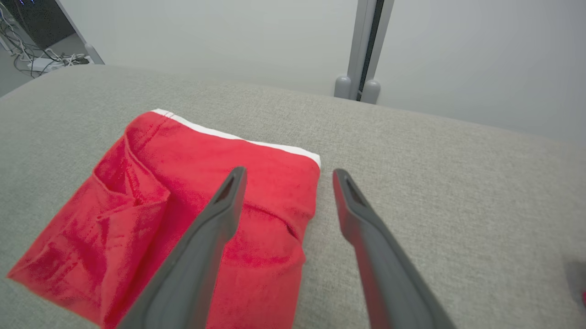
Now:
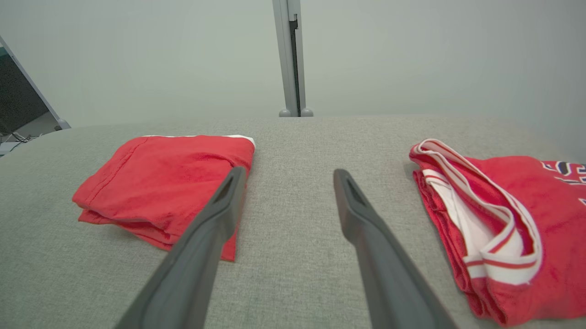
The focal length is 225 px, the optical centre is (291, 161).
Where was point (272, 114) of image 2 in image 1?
[328, 80]
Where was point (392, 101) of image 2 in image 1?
[496, 95]
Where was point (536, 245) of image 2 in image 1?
out of view
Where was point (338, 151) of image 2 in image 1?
[453, 205]
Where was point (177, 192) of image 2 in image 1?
hidden
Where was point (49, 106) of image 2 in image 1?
[75, 27]
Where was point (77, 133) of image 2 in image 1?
[89, 76]
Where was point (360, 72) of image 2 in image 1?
[468, 45]
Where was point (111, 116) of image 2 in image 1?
[139, 48]
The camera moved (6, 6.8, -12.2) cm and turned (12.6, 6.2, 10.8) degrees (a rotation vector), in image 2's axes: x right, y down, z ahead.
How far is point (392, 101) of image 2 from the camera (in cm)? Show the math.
Same point in image 1: (496, 95)
Lens distortion: too large to triangulate
Depth ≈ 64.6 cm
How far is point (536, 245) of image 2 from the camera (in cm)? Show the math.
Same point in image 1: out of view, so can't triangulate
Depth ≈ 14.8 cm
